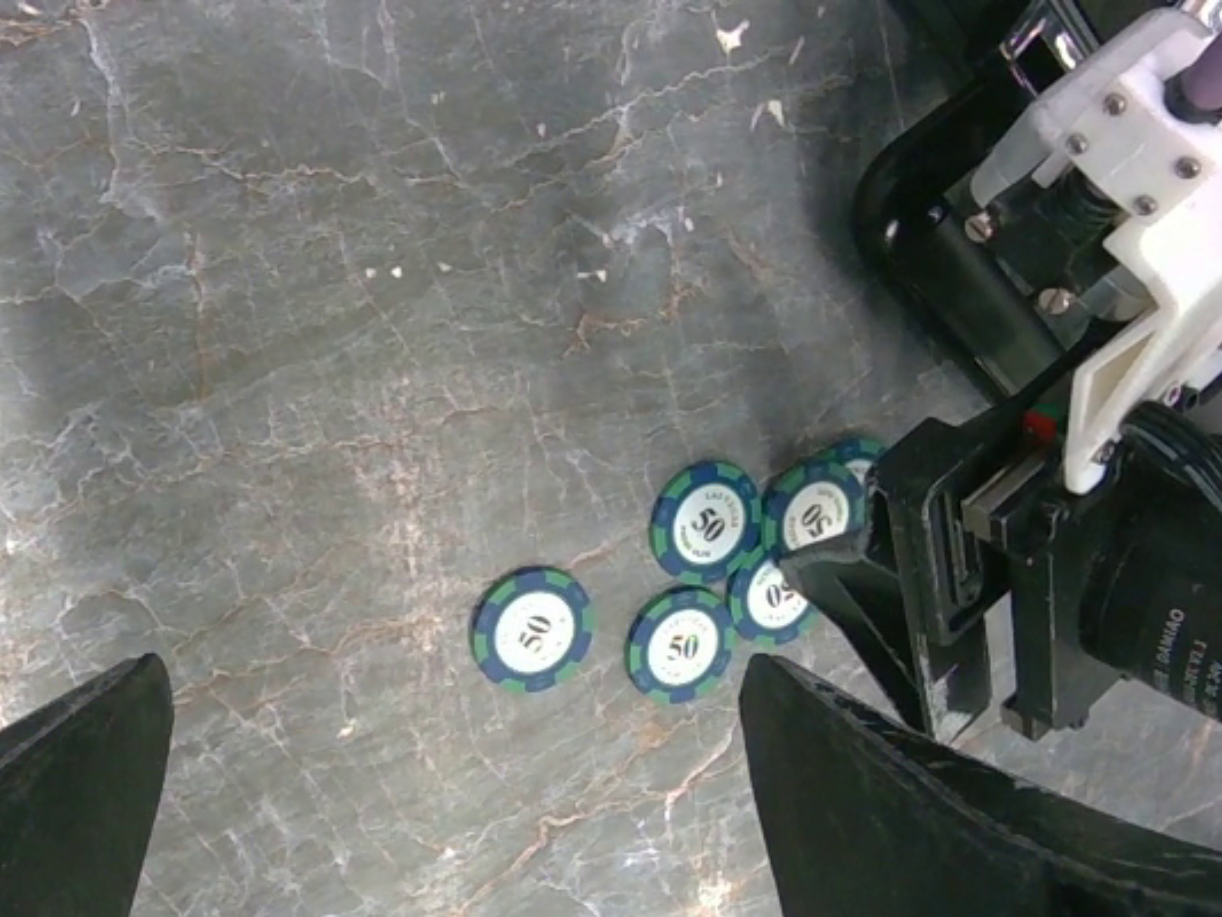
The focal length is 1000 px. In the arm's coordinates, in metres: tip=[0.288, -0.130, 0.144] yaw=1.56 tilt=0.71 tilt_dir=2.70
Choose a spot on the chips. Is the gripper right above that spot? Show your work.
Chips: pixel (533, 626)
Where the gripper would land: (291, 507)
Offset right in the picture ≈ 0.072 m
Offset up in the picture ≈ -0.042 m
Picture right, in the arm's axes = (cos(yaw), sin(yaw)) = (cos(1.56), sin(1.56)) = (0.011, 1.000)
Picture up, in the arm's axes = (-sin(yaw), cos(yaw)) = (-1.000, 0.011)
Move = offset right · picture right + offset up · picture up = 0.072 · (0.011, 1.000) + (-0.042) · (-1.000, 0.011) = (0.043, 0.072) m
New position = tip + move = (0.288, -0.130) + (0.043, 0.072) = (0.331, -0.058) m
Length of the move = √(0.043² + 0.072²) = 0.084 m
Lined up (within 0.02 m)? 0.084 ≥ 0.02, so no
